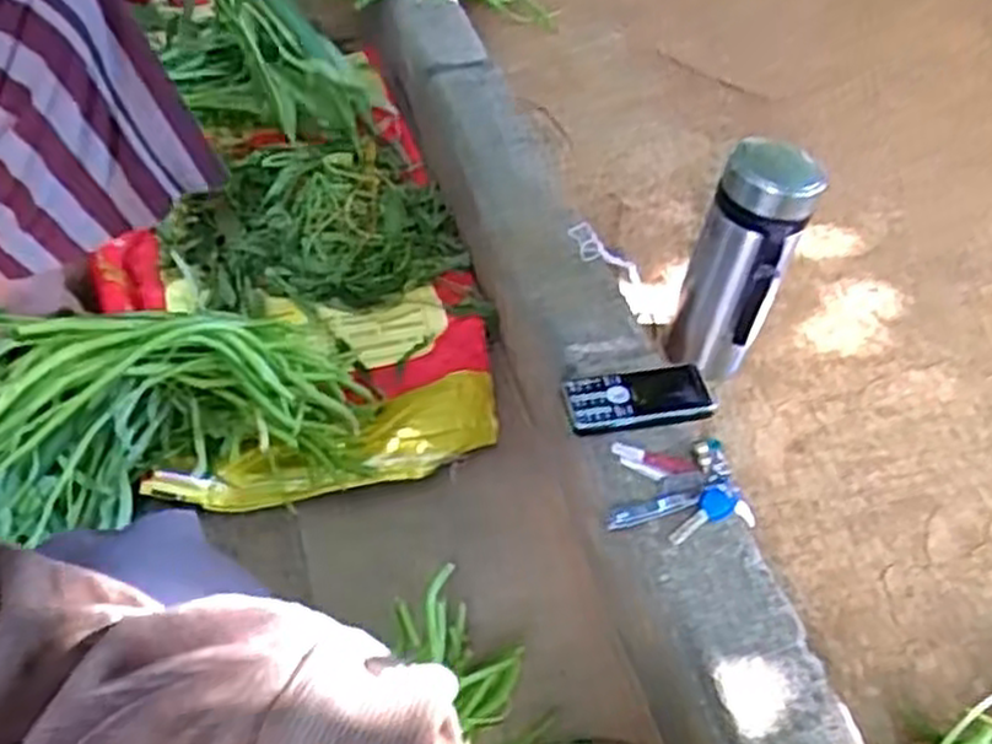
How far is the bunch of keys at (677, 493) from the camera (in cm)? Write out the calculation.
Opposite edges: (605, 520), (755, 520)
Physical size parallel to the image plane ≈ 11.9 cm
Apparent size = 755 - 605 = 150 px
Focal length ≈ 940 px
Distance = focal length * physical size / apparent size = 940 * 11.9 / 150 = 74.6 cm
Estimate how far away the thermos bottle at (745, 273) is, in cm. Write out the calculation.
Opposite edges: (790, 144), (689, 364)
Physical size parallel to the image plane ≈ 22.5 cm
Apparent size = sqrt((790 - 689)^2 + (364 - 144)^2) = 242 px
Distance = focal length * physical size / apparent size = 940 * 22.5 / 242 = 87.4 cm
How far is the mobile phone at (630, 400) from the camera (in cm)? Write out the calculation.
Opposite edges: (566, 410), (709, 391)
Physical size parallel to the image plane ≈ 12.3 cm
Apparent size = sqrt((709 - 566)^2 + (410 - 391)^2) = 144 px
Distance = focal length * physical size / apparent size = 940 * 12.3 / 144 = 80.3 cm
